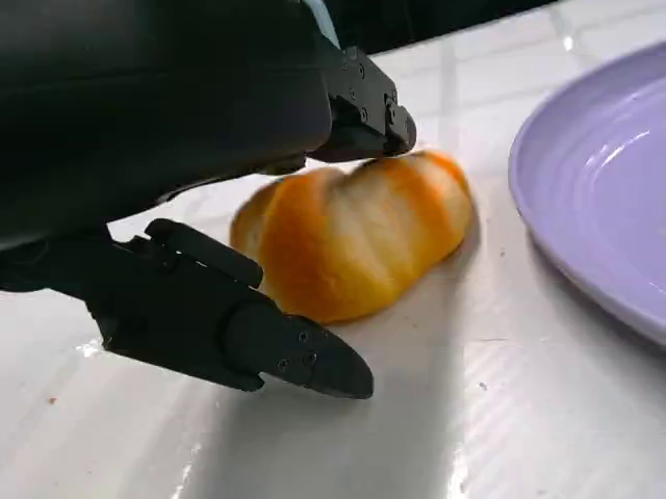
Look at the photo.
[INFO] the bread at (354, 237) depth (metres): 0.14
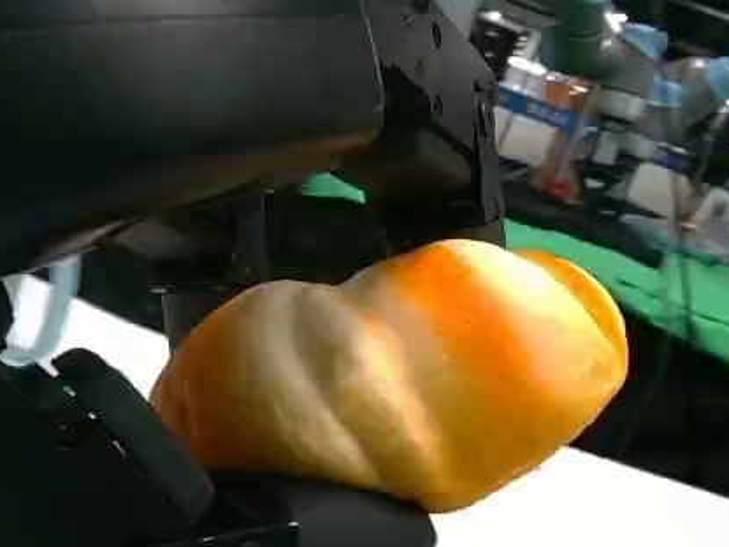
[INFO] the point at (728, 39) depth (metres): 5.44
